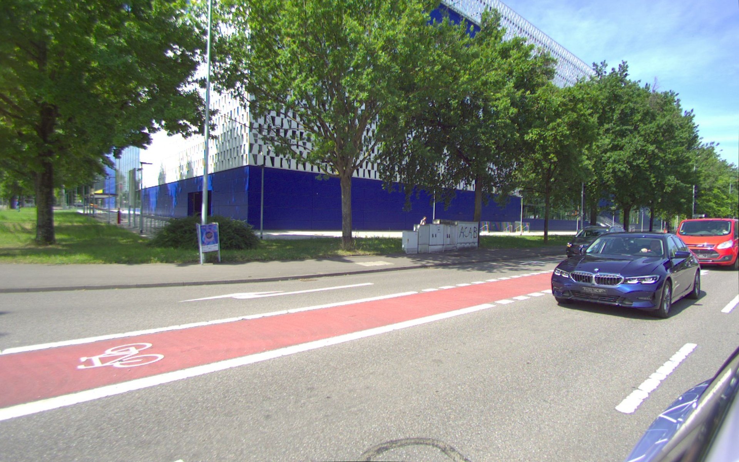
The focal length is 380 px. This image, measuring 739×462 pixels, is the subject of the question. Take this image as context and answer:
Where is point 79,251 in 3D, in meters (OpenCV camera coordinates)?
(-10.21, 0.84, 13.70)

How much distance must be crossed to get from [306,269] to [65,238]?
14.8 meters

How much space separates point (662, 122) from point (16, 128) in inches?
1651

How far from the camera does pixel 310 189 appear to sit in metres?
32.1

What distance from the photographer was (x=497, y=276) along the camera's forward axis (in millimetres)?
11898

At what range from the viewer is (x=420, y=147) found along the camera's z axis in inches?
702

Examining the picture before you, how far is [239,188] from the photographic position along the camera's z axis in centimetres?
2986

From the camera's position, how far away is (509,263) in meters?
16.5

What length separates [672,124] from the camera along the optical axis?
33172mm

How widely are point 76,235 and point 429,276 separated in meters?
19.4

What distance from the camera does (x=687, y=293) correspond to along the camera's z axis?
8.19 metres

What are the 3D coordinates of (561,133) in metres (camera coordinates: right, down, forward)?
(9.92, -4.49, 19.22)

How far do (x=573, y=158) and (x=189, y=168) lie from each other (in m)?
35.0

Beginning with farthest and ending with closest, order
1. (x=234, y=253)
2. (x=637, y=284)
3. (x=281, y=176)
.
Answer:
1. (x=281, y=176)
2. (x=234, y=253)
3. (x=637, y=284)

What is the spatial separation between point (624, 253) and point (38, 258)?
50.1 feet

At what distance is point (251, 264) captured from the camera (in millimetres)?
12740

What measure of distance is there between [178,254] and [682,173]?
4665 cm

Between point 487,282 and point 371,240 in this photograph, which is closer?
point 487,282

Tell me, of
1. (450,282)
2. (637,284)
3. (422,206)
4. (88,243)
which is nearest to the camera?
(637,284)

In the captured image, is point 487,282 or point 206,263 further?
point 206,263

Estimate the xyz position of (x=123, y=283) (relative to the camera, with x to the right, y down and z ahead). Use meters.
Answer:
(-5.68, 1.28, 9.00)

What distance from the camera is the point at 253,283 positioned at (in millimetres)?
10051

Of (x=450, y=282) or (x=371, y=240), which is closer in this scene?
(x=450, y=282)
